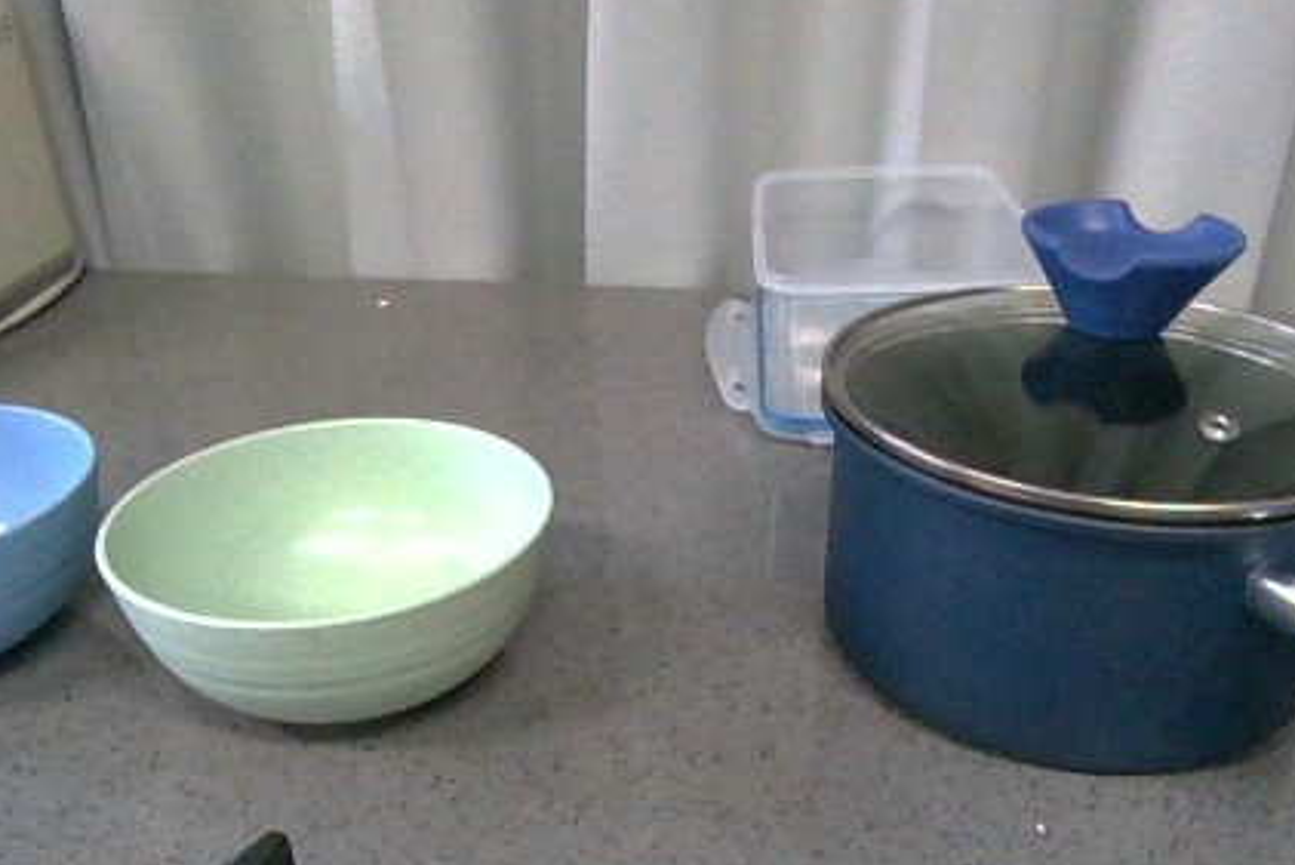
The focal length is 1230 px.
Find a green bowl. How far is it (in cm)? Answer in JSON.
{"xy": [330, 571], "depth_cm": 42.6}
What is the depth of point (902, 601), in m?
0.354
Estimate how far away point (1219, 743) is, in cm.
34.6
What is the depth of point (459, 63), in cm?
69.8
